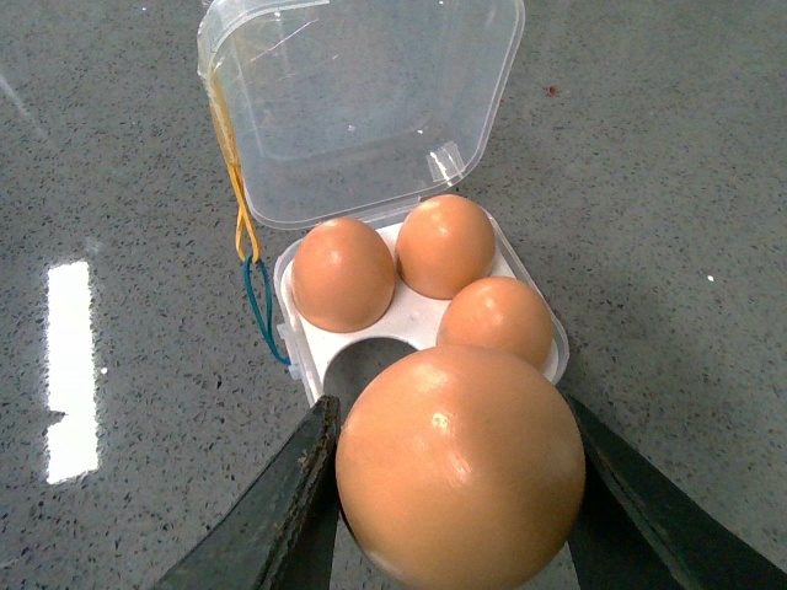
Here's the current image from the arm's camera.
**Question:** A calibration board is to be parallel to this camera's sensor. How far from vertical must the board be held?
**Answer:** 56 degrees

